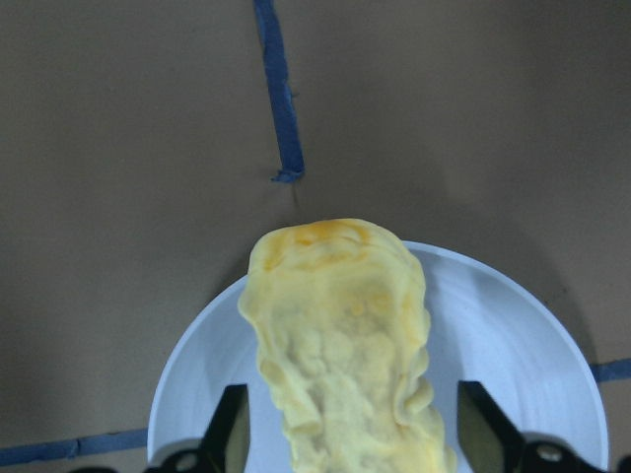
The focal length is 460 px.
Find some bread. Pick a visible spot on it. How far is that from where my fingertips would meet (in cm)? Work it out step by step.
Where the fingertips would meet: at (351, 401), depth: about 16.0 cm
Bread: at (331, 300), depth: about 16.1 cm
Forward = object depth - fingertip depth = 16.1 - 16.0 = 0.1 cm
Right of the fingertips: about -0.7 cm
Down from the fingertips: about -3.5 cm
Straight-line distance = sqrt(forward^2 + right^2 + down^2) = sqrt(0.1^2 + (-0.7)^2 + (-3.5)^2) = 3.6 cm
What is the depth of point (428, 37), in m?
0.216
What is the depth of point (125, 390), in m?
0.244
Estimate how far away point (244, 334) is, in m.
0.225
